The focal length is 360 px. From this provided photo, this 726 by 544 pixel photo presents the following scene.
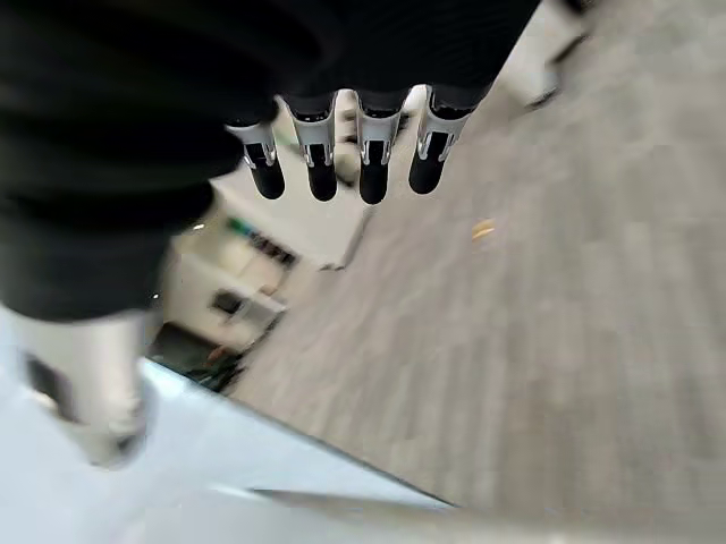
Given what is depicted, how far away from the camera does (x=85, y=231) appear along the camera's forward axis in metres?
0.106

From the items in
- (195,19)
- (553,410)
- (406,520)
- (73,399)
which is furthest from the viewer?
(553,410)

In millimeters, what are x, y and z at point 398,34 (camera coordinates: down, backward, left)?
(-48, -68, -10)

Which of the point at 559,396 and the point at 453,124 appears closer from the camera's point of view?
the point at 453,124

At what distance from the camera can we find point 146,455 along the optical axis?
304mm

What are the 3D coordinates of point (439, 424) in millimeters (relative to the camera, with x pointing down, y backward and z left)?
(450, -1184, -311)

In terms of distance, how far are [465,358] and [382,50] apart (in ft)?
4.194

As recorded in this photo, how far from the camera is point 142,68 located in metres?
0.068

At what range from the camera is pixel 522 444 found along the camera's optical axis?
3.087ft

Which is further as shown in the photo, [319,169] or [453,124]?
[319,169]

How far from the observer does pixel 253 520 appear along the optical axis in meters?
0.183

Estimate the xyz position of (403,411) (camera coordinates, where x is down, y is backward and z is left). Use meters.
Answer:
(0.462, -1.338, -0.216)

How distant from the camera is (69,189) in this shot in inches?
3.78

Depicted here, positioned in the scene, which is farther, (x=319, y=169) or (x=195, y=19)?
(x=319, y=169)

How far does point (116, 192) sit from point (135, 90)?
0.103 feet

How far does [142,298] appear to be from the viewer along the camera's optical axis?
15.2cm

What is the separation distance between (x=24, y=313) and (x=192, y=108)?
112 mm

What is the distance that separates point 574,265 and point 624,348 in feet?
1.055

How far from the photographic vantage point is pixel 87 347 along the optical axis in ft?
0.537

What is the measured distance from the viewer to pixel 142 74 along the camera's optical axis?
7.1cm

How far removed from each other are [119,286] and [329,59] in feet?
0.381

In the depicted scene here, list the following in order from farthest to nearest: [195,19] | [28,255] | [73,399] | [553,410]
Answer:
1. [553,410]
2. [73,399]
3. [28,255]
4. [195,19]
